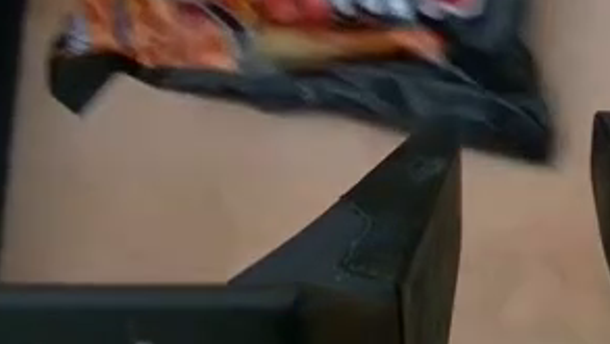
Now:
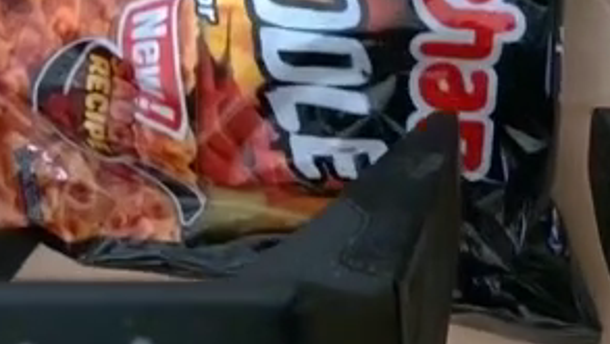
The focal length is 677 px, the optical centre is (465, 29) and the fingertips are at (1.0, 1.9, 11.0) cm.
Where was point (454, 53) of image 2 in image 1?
out of view
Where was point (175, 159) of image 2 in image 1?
out of view
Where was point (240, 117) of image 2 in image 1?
out of view
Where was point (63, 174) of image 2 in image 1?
[147, 10]
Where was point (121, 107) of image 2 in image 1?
out of view
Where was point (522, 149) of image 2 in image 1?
out of view
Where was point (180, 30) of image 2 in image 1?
out of view
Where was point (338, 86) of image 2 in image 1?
out of view
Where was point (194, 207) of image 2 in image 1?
[248, 42]
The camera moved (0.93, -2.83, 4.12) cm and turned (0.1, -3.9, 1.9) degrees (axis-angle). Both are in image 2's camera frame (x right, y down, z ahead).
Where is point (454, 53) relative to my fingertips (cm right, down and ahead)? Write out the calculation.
Match in image 1: out of view, so can't triangulate
Depth by eye ≈ 10.5 cm
Right of the camera = (x - centre x) × depth / focal length = (454 - 465) × 10.5 / 677 = -0.2 cm
Down from the camera = (y - centre y) × depth / focal length = (53 - 29) × 10.5 / 677 = 0.4 cm
Offset = (right, down, depth) - fingertips = (-0.2, 0.4, 10.5) - (1.0, 1.9, 11.0) = (-1.2, -1.5, -0.5) cm
If I closed now, would that point be between the fingertips? maybe
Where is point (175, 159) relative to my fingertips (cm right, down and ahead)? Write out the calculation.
Match in image 1: out of view, so can't triangulate
Depth by eye ≈ 11.5 cm
Right of the camera = (x - centre x) × depth / focal length = (175 - 465) × 11.5 / 677 = -4.9 cm
Down from the camera = (y - centre y) × depth / focal length = (159 - 29) × 11.5 / 677 = 2.2 cm
Offset = (right, down, depth) - fingertips = (-4.9, 2.2, 11.5) - (1.0, 1.9, 11.0) = (-5.9, 0.3, 0.5) cm
If I closed now, would that point be between the fingertips? no
